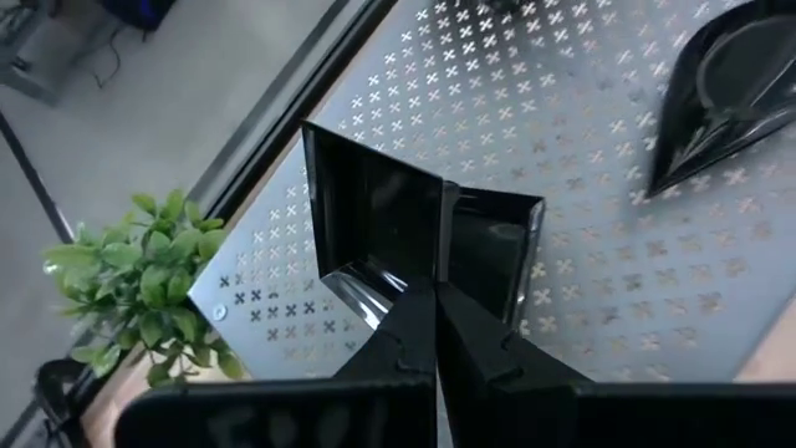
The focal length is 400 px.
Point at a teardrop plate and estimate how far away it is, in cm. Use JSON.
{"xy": [728, 87], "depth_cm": 15.1}
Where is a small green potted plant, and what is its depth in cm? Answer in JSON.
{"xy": [143, 280], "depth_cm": 27.5}
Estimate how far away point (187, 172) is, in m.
1.659
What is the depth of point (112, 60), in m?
2.105
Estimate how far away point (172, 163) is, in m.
1.706
